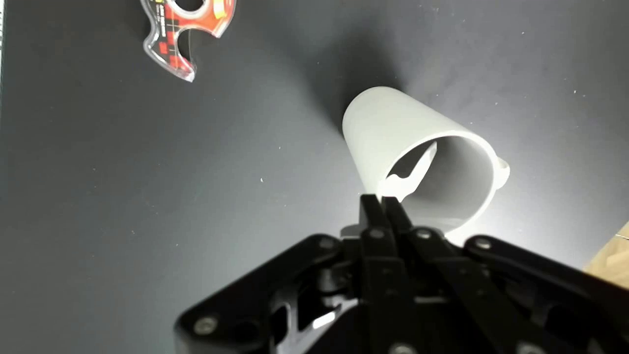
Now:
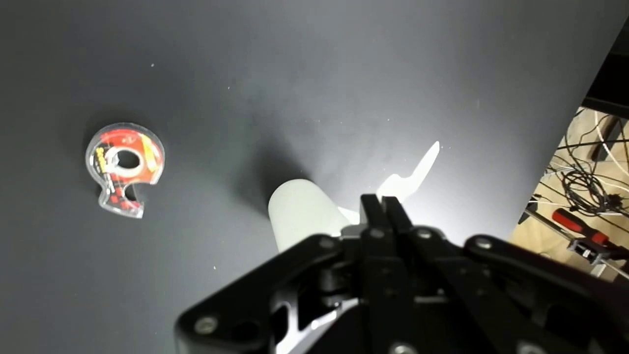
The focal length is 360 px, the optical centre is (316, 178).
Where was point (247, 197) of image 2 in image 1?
[323, 98]
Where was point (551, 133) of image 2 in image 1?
out of view
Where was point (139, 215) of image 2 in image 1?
[189, 78]
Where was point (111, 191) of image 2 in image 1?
[161, 33]
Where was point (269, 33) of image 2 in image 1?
out of view
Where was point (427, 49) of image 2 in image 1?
out of view
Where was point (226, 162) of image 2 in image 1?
[307, 39]
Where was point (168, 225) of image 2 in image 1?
[219, 109]
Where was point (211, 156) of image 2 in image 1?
[291, 23]
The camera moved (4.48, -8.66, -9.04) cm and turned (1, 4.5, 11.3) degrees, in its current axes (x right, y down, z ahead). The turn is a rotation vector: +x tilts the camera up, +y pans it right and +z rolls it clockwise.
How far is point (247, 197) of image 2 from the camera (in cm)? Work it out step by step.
Same point in image 1: (323, 98)
Lens distortion: small
With the camera's turn undone = (323, 98) rotated by (-1, -4.5, -11.3) degrees = (280, 107)
Disparity in y = 107 - 197 = -90 px
Pixels from centre = 107 - 178 = -71 px
Depth = (focal length * move down - pixels from centre * move ahead) / disparity = (360 * (-8.66) - (-71) * (-9.04)) / (-90) = (-3117.6 - 641.84) / (-90) = -3759.44 / (-90) = 41.8 cm
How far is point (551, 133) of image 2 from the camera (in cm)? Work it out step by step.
Same point in image 1: out of view, so can't triangulate
Depth by eye: about 52.8 cm
